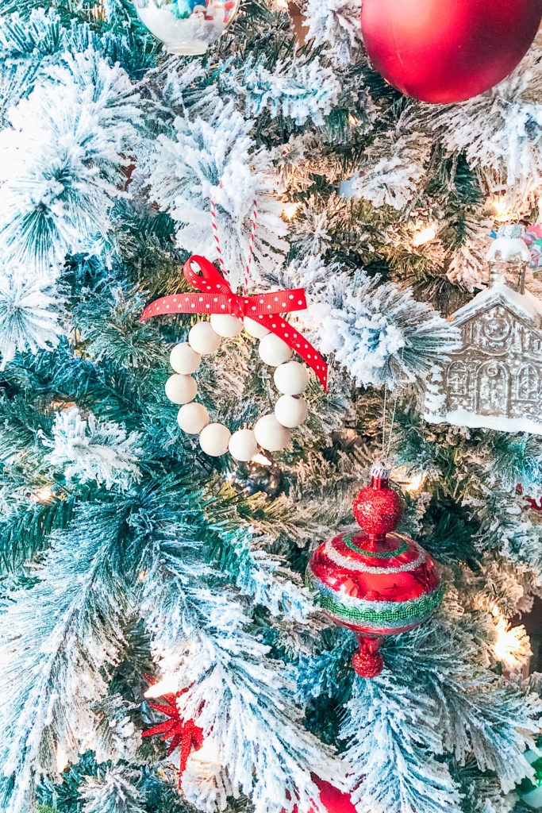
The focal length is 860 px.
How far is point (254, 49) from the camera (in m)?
0.580
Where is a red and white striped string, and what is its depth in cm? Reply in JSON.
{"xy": [249, 242], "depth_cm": 49.5}
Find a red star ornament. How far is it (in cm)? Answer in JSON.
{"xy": [176, 731], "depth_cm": 67.5}
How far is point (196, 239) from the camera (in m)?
0.494
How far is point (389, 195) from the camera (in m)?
0.578
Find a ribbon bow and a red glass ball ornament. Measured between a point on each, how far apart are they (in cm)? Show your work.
Ribbon bow: at (240, 308), depth ≈ 52.3 cm
Red glass ball ornament: at (374, 575), depth ≈ 56.3 cm
Difference across the image ≈ 19.1 cm
Depth difference = 56.3 − 52.3 = 4.0 cm
Straight-line distance = √(difference across the image² + depth difference²) = √(19.1² + 4.0²) = 19.5 cm
